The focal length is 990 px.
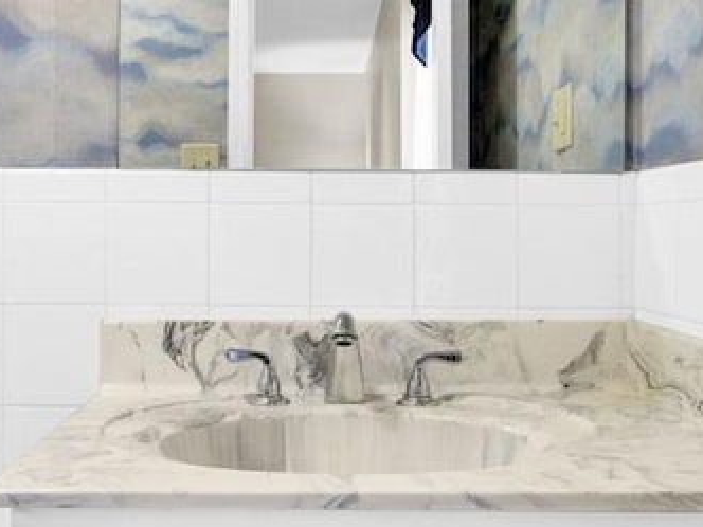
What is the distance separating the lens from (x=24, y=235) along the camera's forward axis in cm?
150

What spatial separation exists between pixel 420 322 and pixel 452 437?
243 millimetres

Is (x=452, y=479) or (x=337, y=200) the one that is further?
(x=337, y=200)

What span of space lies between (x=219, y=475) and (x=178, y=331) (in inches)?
21.4

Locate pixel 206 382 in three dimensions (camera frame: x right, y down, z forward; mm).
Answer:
(-220, 179, 1484)

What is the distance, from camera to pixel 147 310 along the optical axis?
1.50m

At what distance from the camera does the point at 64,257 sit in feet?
4.92

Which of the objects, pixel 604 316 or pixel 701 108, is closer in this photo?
pixel 701 108

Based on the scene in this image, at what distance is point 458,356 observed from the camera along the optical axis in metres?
1.41

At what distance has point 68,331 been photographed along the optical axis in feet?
4.92

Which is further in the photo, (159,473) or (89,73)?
(89,73)

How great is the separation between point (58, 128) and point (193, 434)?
1.96 ft

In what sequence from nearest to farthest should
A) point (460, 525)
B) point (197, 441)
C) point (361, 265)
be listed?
point (460, 525), point (197, 441), point (361, 265)

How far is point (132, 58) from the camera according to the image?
1549 millimetres

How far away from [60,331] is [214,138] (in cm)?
38

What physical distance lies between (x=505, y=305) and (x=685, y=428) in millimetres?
395

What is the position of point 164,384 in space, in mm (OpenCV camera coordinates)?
(-283, 182, 1479)

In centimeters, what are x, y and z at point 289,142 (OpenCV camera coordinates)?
(-10, -19, 154)

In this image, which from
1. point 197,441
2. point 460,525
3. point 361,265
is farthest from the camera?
point 361,265

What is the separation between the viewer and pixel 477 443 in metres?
1.31

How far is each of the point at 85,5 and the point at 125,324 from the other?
0.52m

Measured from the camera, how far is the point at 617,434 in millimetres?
1177

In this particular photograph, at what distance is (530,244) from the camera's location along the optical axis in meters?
1.55
